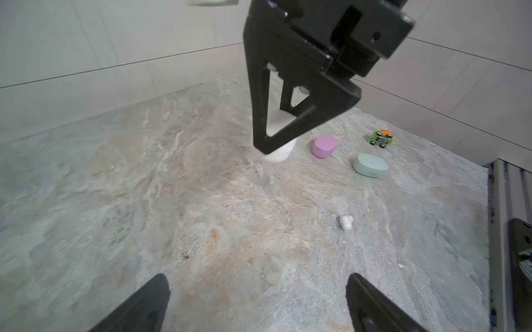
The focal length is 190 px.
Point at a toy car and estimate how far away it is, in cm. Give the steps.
Pixel: (383, 137)
Edges: (371, 135), (392, 141)
Span in the image = √((392 - 371)² + (141 - 135)²) = 22 px
True span ≈ 4.9 cm
Depth = focal length × true span / span in the image = 190 × 4.9 / 22 = 42.3 cm
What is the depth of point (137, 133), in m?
0.36
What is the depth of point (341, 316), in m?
0.20
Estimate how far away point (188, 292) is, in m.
0.20
